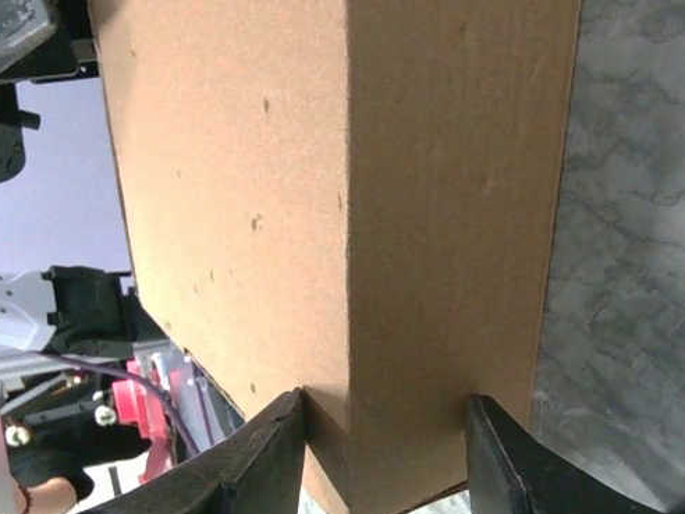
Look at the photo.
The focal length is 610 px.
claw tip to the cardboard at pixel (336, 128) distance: 7 centimeters.
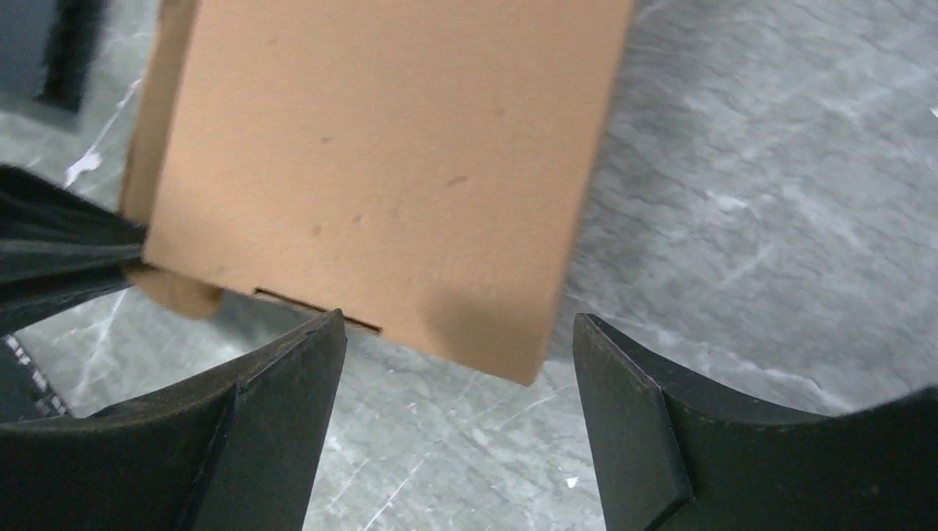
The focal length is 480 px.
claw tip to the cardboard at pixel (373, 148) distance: 8 centimeters.
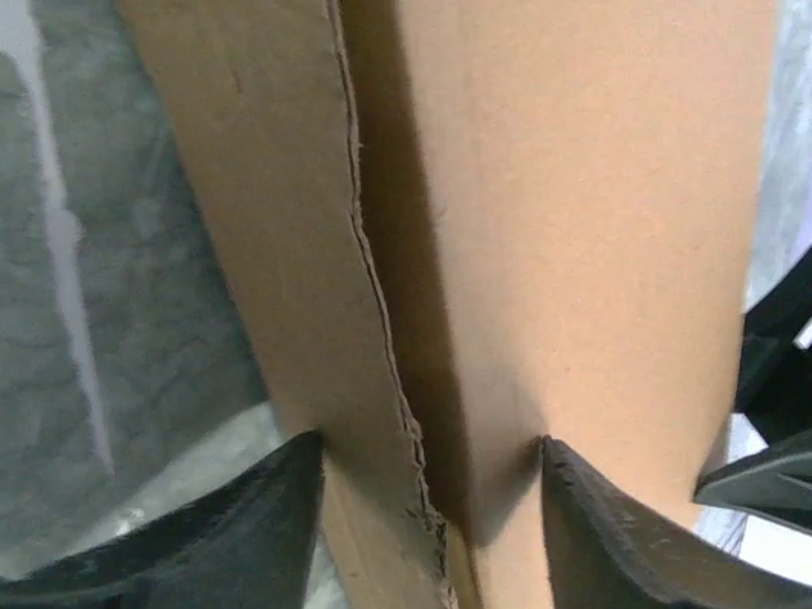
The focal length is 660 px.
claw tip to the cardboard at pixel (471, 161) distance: 7 centimeters.
